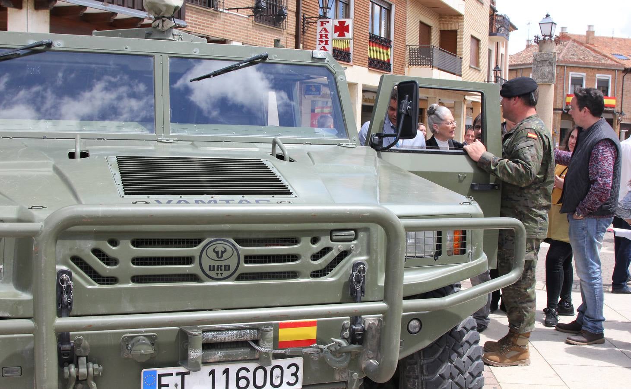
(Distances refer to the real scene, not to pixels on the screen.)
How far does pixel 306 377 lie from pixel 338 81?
2.18m

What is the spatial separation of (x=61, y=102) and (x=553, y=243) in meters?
4.09

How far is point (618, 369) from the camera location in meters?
4.46

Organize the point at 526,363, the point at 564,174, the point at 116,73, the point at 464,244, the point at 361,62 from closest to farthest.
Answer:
1. the point at 464,244
2. the point at 116,73
3. the point at 526,363
4. the point at 564,174
5. the point at 361,62

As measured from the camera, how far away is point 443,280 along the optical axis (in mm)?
2803

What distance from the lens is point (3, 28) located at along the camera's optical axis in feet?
35.9

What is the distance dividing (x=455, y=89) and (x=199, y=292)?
2.52 metres

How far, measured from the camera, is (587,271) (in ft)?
16.0

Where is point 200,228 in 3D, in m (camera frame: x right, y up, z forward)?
(-0.42, -0.12, 2.39)

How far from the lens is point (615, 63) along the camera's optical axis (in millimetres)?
48219

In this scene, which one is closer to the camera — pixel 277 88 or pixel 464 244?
pixel 464 244

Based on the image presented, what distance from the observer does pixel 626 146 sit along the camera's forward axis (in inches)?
237

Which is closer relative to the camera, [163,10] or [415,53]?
[163,10]

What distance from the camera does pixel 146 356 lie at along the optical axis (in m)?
2.37

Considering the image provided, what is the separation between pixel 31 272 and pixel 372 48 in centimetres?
1911

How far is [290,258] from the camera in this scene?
8.39 ft

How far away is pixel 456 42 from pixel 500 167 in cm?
2344

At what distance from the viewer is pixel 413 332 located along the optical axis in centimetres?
281

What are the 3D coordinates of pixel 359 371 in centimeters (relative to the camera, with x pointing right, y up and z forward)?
(18, -72, 267)

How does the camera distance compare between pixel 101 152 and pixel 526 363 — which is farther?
pixel 526 363

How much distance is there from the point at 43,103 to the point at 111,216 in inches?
69.2

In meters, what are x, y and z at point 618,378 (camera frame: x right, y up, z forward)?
(1.98, -1.20, 4.29)

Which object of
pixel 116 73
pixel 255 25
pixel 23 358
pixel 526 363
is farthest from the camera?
pixel 255 25
